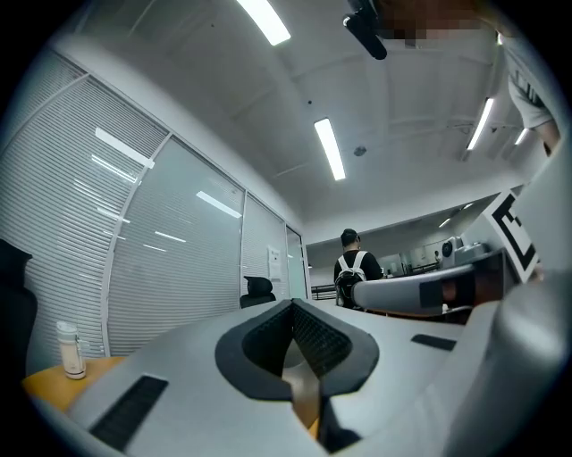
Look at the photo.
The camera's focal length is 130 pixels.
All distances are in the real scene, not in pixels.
Prompt: What is the Euclidean distance between the spot at pixel (363, 216) and the spot at pixel (197, 170)?
Response: 331 cm.

Prompt: For this photo, is the spot at pixel (363, 216) or the spot at pixel (164, 236) closer to the camera?
Response: The spot at pixel (164, 236).

Prompt: distance from camera to the spot at pixel (349, 226)?
Response: 307 cm.

Prompt: When you look at this photo, can you tell me which of the two, the spot at pixel (197, 170) or the spot at pixel (386, 237), is positioned farther away from the camera that took it?
Response: The spot at pixel (386, 237).

Prompt: does the camera sit more than 70 cm from the spot at pixel (221, 201)
True or false?
Response: True.

